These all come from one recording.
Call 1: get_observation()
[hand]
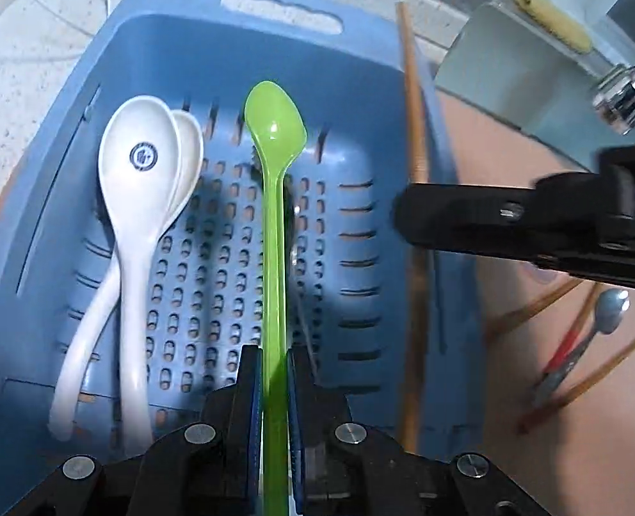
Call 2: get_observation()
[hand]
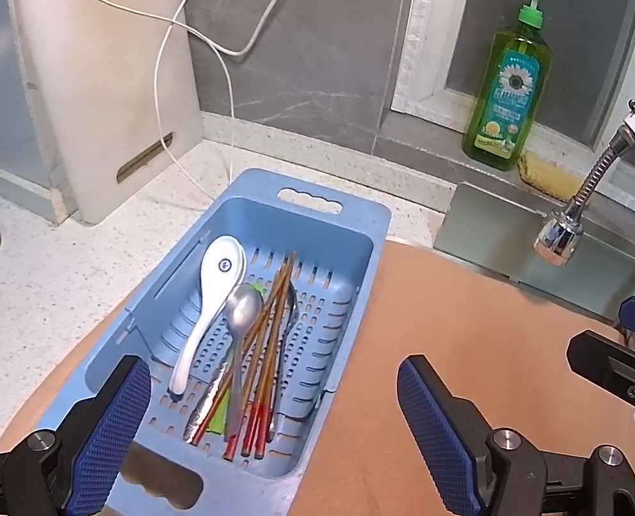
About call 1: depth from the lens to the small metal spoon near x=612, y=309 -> 254 millimeters
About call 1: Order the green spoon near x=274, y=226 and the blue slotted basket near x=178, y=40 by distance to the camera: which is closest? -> the green spoon
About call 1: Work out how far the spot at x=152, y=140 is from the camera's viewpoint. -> 177 millimeters
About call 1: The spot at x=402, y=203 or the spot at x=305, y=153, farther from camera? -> the spot at x=305, y=153
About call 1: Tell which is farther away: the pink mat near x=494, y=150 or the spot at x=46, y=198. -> the pink mat near x=494, y=150
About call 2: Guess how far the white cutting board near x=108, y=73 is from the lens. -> 405 millimeters
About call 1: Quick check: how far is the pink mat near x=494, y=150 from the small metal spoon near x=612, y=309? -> 165 millimeters
